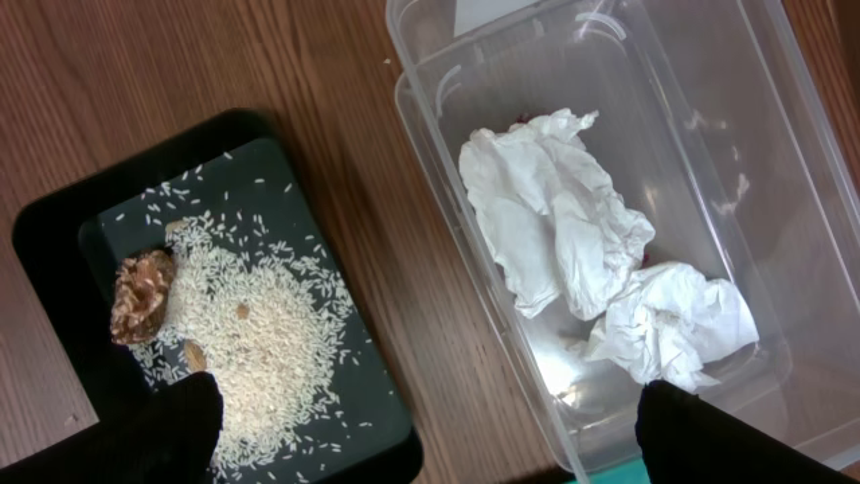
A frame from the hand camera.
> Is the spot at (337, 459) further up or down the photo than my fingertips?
The spot at (337, 459) is further down in the photo.
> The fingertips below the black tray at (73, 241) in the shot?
Yes.
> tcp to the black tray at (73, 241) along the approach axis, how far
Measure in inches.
Still 8.2 inches.
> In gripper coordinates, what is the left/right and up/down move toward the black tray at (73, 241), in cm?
Shift 25.7 centimetres left and 6.3 centimetres down.
